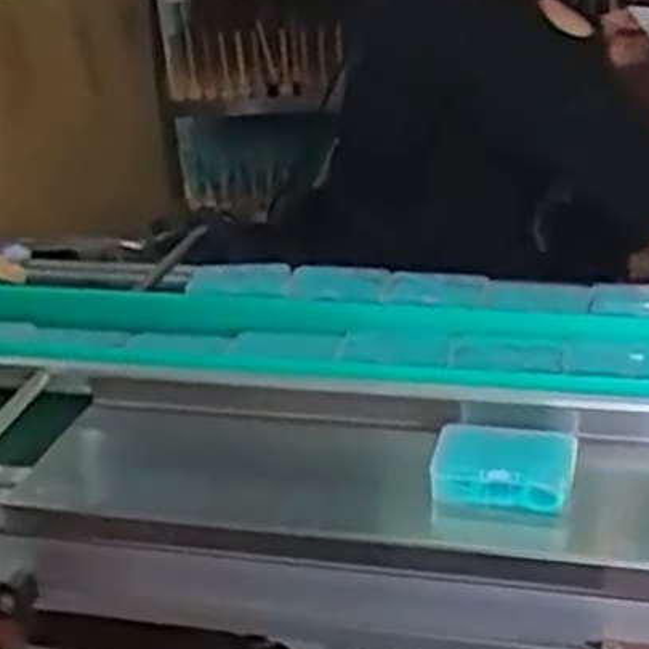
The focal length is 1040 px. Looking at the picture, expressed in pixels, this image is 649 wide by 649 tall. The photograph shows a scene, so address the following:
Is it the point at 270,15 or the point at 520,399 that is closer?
the point at 520,399

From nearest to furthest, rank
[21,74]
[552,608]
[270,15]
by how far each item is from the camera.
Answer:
[552,608] → [21,74] → [270,15]

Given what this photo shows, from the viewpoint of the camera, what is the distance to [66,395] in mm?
755

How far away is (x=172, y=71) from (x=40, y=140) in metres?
0.90

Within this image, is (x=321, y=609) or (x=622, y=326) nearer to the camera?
(x=321, y=609)

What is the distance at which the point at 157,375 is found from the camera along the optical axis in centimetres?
74.6

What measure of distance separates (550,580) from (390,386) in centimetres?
18.8

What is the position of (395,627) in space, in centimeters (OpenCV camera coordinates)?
(4.1, 17.8, 60.4)

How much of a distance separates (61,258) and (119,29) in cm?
59.1

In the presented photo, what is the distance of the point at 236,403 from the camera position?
72.9cm

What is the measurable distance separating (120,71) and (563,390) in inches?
41.81

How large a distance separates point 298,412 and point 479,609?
0.19 meters

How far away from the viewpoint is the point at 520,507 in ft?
1.95

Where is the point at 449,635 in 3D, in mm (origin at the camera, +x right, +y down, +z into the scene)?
(73, 183, 601)

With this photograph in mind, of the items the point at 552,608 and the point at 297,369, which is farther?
the point at 297,369

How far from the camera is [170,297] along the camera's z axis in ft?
2.80

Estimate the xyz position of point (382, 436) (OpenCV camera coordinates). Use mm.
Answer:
(39, 75, 693)

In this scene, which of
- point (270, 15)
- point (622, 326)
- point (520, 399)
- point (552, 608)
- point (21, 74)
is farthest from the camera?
point (270, 15)

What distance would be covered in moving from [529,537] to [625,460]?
12.5 centimetres

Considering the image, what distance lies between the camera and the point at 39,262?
1.05 m

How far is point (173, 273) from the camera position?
982 millimetres

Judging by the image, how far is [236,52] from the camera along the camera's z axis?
2.06 meters

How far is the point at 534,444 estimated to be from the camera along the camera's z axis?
24.35 inches
